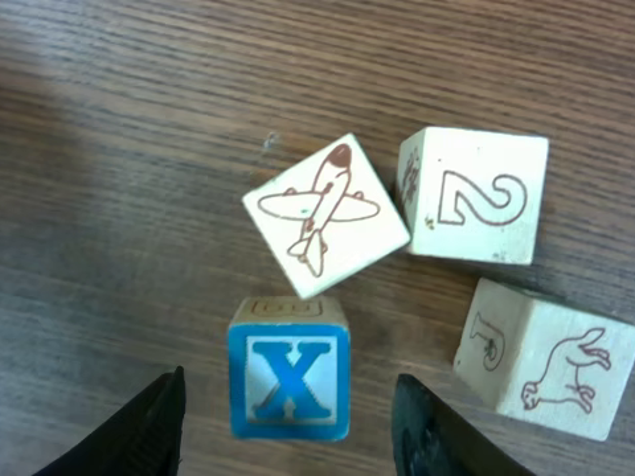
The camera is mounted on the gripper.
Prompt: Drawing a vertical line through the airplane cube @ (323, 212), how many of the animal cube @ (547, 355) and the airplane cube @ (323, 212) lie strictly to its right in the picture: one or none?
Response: one

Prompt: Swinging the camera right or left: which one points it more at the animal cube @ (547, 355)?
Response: right

